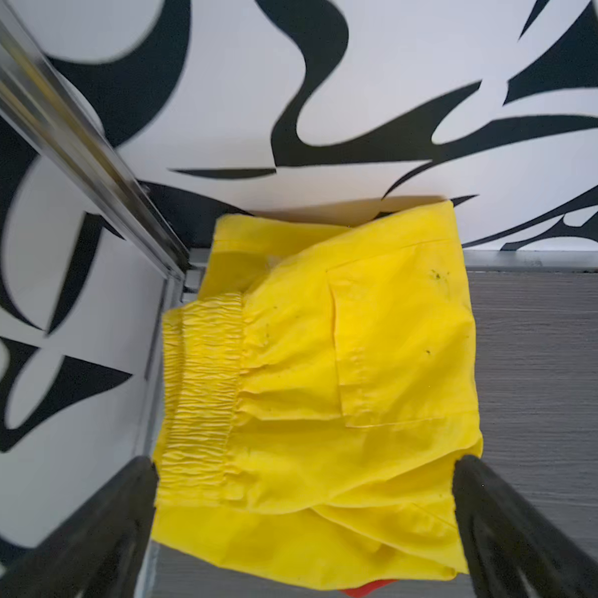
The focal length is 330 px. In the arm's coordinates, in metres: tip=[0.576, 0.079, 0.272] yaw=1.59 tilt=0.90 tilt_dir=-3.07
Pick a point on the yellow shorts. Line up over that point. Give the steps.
Yellow shorts: at (328, 387)
Spot straight below the gripper: (311, 464)
Gap right in the image ≈ 0.016 m
Gap up in the image ≈ 0.057 m
Image right, in the arm's axes = (cos(yaw), sin(yaw)) = (cos(1.59), sin(1.59)) = (-0.019, 1.000)
Image up, in the arm's axes = (-sin(yaw), cos(yaw)) = (-1.000, -0.019)
Move = gap right × image right + gap up × image up = 0.016 × (-0.019, 1.000) + 0.057 × (-1.000, -0.019) = (-0.057, 0.015) m
New position = tip + move = (0.576, 0.079) + (-0.057, 0.015) = (0.519, 0.094) m
Distance to move = √((-0.057)² + 0.015²) = 0.059 m
Lined up before moving (within 0.02 m)? 0.059 ≥ 0.02, so no
